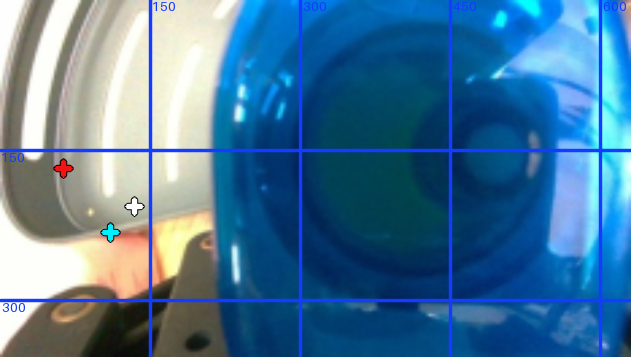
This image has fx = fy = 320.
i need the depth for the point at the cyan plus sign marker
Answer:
177 mm.
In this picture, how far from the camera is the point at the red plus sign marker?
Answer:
200 mm.
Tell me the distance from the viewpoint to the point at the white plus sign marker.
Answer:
201 mm.
